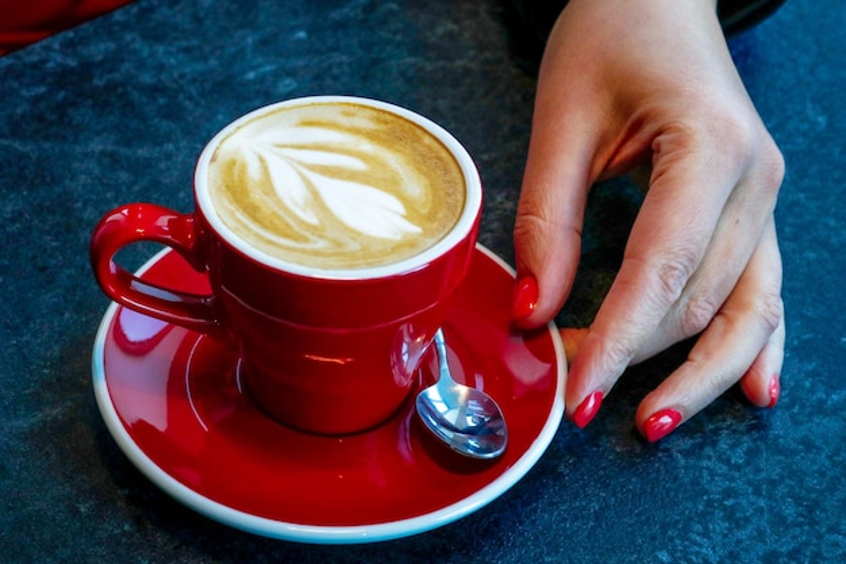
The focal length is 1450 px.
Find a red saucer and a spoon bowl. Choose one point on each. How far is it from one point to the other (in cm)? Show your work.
Red saucer: at (308, 470), depth ≈ 43.4 cm
Spoon bowl: at (461, 413), depth ≈ 45.0 cm
Offset in the image plane ≈ 4.9 cm
Depth offset = 45.0 − 43.4 = 1.6 cm
Distance = √(offset in the image plane² + depth offset²) = √(4.9² + 1.6²) = 5.2 cm
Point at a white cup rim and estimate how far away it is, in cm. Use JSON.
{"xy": [349, 272], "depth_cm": 39.9}
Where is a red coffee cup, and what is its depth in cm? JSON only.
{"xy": [296, 304], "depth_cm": 40.5}
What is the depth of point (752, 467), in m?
0.466
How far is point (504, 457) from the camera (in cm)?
43.3
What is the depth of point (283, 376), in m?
0.435
